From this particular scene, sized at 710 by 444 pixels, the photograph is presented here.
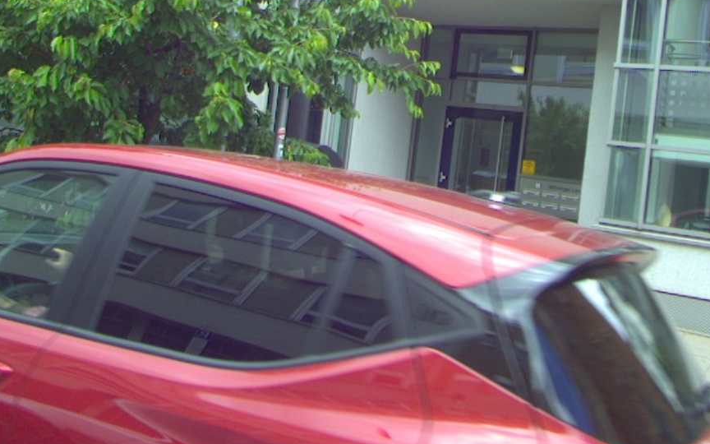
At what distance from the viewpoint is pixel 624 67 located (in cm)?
943

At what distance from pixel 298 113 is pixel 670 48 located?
5310mm

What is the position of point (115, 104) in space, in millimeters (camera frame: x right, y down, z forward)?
(-1688, -791, 5572)

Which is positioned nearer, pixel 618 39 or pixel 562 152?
pixel 618 39

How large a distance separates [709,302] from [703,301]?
6cm

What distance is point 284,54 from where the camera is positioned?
5671mm

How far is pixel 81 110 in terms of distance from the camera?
5.42 m

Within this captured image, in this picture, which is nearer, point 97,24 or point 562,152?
point 97,24

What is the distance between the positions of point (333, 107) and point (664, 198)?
5.20 meters

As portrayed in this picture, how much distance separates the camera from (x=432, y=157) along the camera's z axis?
14703 mm

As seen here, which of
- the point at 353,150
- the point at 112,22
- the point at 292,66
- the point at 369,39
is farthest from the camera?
the point at 353,150

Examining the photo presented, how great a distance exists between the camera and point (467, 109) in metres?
13.2

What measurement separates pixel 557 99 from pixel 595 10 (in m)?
5.53

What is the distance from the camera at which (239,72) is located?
5.38 meters

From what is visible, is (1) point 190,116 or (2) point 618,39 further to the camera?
(2) point 618,39

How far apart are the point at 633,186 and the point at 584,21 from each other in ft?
10.6

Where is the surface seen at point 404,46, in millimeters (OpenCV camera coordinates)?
(433, -1498, 7099)

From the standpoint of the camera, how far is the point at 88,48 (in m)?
5.26

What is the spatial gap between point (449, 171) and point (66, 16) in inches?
351

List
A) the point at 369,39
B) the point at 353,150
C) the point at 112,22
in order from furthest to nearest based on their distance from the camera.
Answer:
the point at 353,150
the point at 369,39
the point at 112,22

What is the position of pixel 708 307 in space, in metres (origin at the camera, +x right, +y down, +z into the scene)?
(3.80, 0.87, 9.08)

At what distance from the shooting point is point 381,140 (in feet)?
42.0

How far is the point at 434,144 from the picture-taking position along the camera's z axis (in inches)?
580
